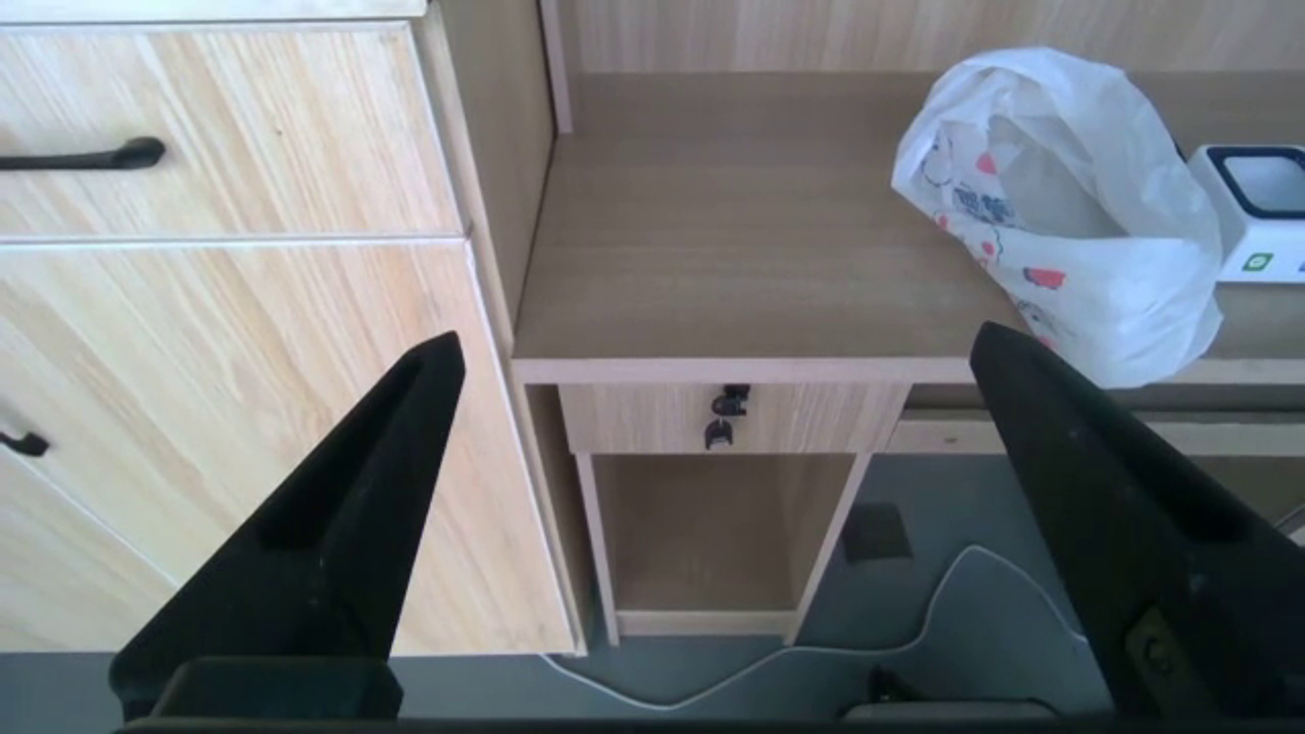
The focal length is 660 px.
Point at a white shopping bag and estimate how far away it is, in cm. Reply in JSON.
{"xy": [1061, 194], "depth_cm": 63.3}
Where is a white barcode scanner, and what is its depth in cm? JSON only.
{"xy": [1255, 204], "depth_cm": 54.1}
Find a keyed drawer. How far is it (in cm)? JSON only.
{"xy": [714, 416], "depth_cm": 57.2}
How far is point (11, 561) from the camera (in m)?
0.76
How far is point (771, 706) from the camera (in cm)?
102.6
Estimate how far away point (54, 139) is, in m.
0.36
